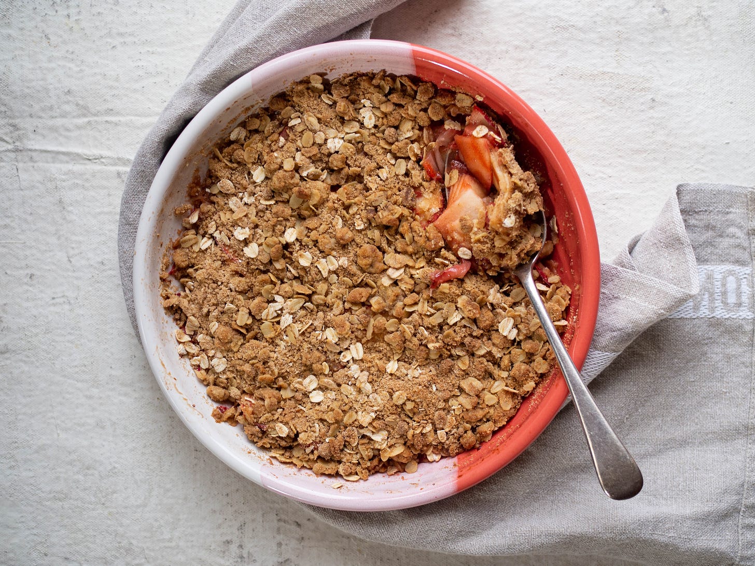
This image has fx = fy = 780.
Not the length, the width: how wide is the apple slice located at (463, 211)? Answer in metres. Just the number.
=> 0.022
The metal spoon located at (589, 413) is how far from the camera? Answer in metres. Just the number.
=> 0.415
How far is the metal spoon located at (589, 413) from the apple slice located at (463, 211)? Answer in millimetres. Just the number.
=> 130
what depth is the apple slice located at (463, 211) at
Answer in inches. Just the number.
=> 17.4
